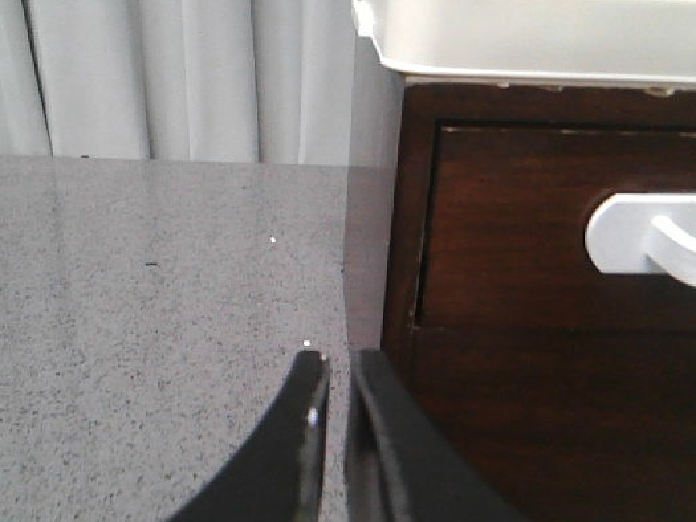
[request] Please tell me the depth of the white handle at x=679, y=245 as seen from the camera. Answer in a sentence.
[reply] The distance between the camera and the white handle at x=679, y=245 comes out to 21.8 cm.
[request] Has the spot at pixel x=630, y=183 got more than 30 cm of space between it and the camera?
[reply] Nope
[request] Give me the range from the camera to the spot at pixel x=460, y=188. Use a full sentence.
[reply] The z-distance from the camera to the spot at pixel x=460, y=188 is 23.1 cm.
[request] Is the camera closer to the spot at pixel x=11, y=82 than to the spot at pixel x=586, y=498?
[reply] Nope
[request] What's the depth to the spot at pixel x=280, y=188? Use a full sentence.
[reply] The image puts the spot at pixel x=280, y=188 at a depth of 71.6 cm.
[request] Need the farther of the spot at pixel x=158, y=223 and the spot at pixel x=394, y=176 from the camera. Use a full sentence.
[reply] Of the pair the spot at pixel x=158, y=223 and the spot at pixel x=394, y=176, the one farther out is the spot at pixel x=158, y=223.
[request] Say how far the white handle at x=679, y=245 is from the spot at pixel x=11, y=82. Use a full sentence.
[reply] A string stretched from the white handle at x=679, y=245 to the spot at pixel x=11, y=82 would measure 73.2 cm.
